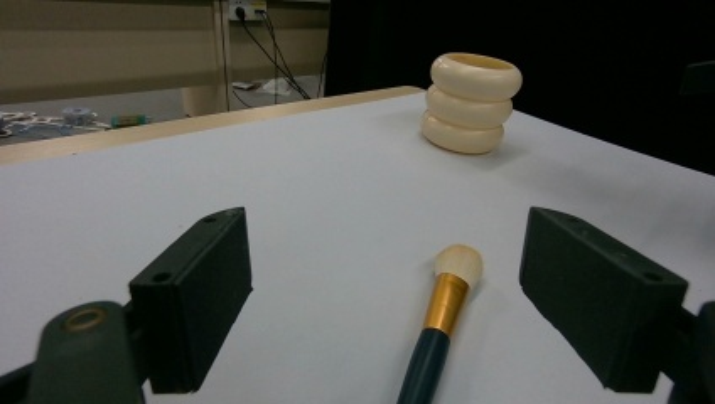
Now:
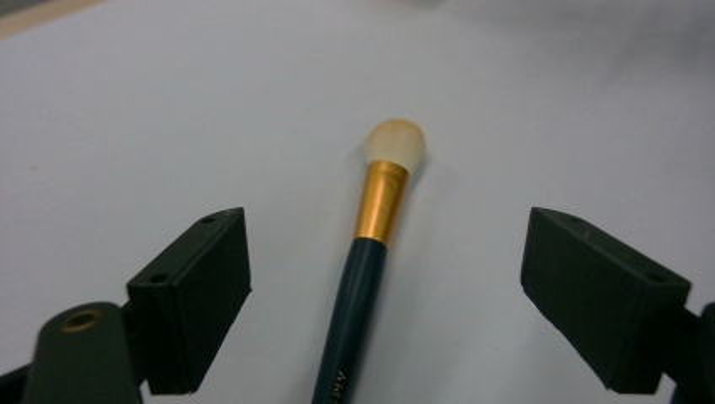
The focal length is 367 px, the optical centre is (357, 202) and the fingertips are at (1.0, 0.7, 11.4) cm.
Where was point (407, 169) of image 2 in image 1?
[468, 283]
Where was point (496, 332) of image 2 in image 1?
out of view
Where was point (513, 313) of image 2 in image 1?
out of view
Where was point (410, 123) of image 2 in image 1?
[473, 250]
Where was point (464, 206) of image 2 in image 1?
[515, 323]
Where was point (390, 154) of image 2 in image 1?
[456, 269]
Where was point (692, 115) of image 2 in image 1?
out of view
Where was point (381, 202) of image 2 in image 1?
[448, 304]
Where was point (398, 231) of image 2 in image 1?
[459, 330]
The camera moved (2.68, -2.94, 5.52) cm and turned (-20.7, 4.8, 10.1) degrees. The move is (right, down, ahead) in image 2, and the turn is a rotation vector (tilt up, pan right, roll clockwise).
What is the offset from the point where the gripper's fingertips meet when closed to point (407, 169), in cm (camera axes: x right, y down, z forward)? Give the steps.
Same point in image 1: (468, 283)
Lens distortion: small
Without the rotation = (468, 283) rotated by (20.7, -4.8, -10.1) degrees = (435, 132)
Shift in y = 132 - 169 = -37 px
Pixels from centre = 132 - 202 = -70 px
Depth = (focal length * move down - pixels from centre * move ahead) / shift = (367 * (-2.94) - (-70) * 5.52) / (-37) = (-1078.98 - (-386.4)) / (-37) = -692.58 / (-37) = 18.7 cm
Right of the camera = (x - centre x) * depth / focal length = (407 - 357) * 18.7 / 367 = 2.5 cm
Down from the camera = (y - centre y) * depth / focal length = (169 - 202) * 18.7 / 367 = -1.7 cm
From the fingertips = (right, down, depth) - fingertips = (2.5, -1.7, 18.7) - (1.0, 0.7, 11.4) = (1.5, -2.4, 7.3) cm
Would closing now pinch that exact spot? no
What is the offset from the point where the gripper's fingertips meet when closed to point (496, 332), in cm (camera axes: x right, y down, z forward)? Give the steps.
Same point in image 1: out of view, so can't triangulate
Depth ~ 15.2 cm
Right of the camera = (x - centre x) * depth / focal length = (496 - 357) * 15.2 / 367 = 5.8 cm
Down from the camera = (y - centre y) * depth / focal length = (332 - 202) * 15.2 / 367 = 5.4 cm
From the fingertips = (right, down, depth) - fingertips = (5.8, 5.4, 15.2) - (1.0, 0.7, 11.4) = (4.8, 4.7, 3.8) cm
Would closing now pinch that exact spot? no
